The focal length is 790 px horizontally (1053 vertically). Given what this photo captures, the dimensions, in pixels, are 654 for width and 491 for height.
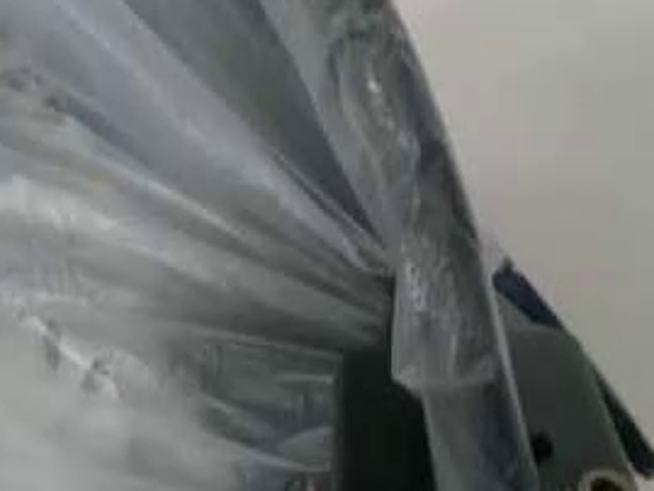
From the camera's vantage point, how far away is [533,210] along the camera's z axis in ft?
1.235

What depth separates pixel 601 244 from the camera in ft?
1.242

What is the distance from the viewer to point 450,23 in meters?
0.354

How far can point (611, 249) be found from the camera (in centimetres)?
37.9

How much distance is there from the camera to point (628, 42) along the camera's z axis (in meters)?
0.351

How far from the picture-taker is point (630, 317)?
388mm
